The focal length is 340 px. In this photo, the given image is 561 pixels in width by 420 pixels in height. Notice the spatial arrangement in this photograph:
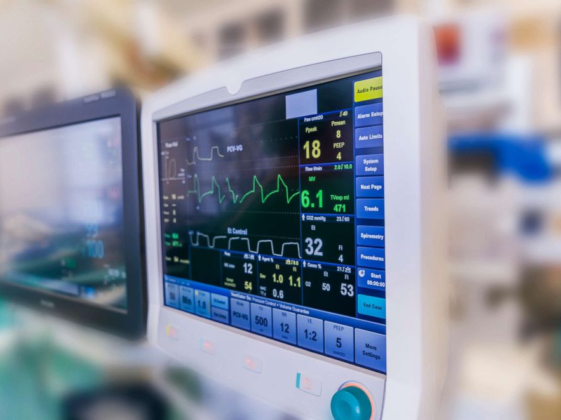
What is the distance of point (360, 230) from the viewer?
1.00 feet

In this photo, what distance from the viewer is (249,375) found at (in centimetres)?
38

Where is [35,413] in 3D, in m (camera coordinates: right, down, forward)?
(-0.36, 0.30, 0.50)

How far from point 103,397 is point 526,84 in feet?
3.31

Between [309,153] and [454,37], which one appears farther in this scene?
[454,37]

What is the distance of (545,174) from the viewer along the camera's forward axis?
0.68 meters

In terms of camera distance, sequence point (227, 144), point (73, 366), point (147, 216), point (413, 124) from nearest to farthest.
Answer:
point (413, 124) → point (227, 144) → point (147, 216) → point (73, 366)

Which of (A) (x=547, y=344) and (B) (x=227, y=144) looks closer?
(B) (x=227, y=144)

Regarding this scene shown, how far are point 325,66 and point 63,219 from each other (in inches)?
19.5

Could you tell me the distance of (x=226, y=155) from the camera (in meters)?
0.41

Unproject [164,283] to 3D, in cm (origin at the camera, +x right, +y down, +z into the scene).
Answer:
(-17, 11, 49)

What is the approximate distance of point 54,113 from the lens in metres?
0.55

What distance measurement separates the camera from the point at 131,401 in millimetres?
512

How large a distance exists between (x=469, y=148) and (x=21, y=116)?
0.91 meters

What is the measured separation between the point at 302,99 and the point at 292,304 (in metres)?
0.21

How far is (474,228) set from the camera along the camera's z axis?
750 millimetres

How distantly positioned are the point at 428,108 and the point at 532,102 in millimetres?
664

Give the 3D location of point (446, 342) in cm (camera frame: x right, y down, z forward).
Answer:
(20, 16, 40)

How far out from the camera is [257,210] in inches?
15.1

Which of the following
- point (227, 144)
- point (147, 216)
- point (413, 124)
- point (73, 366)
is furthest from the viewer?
point (73, 366)

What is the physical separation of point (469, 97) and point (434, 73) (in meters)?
0.57

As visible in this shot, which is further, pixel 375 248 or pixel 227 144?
pixel 227 144

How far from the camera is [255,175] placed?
38 centimetres
